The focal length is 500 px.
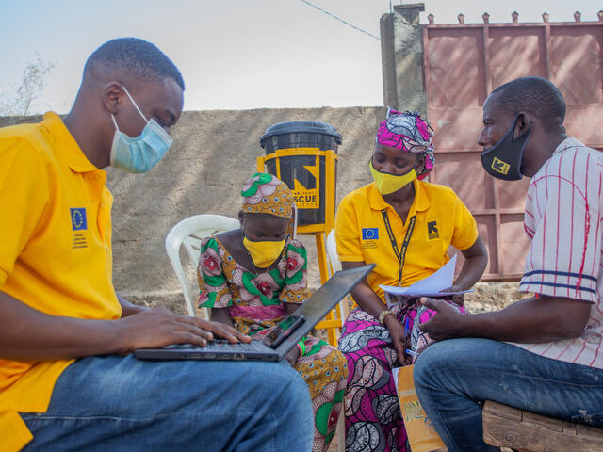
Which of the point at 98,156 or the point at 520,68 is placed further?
the point at 520,68

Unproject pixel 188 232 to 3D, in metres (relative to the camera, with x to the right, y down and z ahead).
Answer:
(-0.79, 0.04, 3.52)

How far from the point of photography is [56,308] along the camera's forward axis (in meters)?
1.35

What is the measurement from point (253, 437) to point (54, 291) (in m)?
0.67

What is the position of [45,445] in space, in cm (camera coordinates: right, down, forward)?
(-62, 53, 122)

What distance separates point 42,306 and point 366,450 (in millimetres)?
1587

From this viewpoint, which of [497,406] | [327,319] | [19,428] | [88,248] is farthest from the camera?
[327,319]

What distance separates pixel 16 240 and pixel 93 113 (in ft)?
1.77

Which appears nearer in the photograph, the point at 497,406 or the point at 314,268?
the point at 497,406

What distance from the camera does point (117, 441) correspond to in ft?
4.13

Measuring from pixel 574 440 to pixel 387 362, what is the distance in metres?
0.94

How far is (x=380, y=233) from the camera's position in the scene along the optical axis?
9.46ft

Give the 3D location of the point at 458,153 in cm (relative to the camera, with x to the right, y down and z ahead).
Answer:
(173, -80, 552)

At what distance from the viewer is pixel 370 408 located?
2328 mm

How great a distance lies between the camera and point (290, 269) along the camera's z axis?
106 inches

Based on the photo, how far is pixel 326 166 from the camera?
3.62 m

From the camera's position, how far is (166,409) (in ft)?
4.08

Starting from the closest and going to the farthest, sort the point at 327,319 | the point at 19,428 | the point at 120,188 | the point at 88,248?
1. the point at 19,428
2. the point at 88,248
3. the point at 327,319
4. the point at 120,188

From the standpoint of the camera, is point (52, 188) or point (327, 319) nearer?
point (52, 188)

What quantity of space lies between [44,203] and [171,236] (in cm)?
207

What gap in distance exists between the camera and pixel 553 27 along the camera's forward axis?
18.4ft

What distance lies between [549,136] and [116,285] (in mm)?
4391

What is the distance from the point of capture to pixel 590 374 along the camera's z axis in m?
1.68
